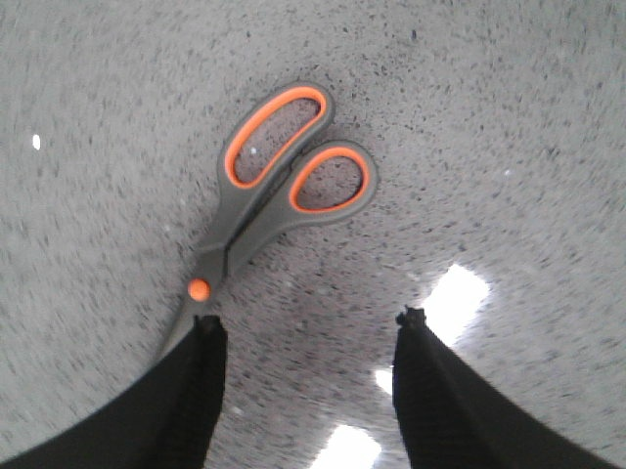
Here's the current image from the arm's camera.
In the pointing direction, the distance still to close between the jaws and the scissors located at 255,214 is 13.8 centimeters.
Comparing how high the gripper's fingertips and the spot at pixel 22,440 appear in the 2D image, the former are higher.
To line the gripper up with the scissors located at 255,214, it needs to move 2.8 centimeters to the left.
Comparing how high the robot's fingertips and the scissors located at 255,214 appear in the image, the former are lower.
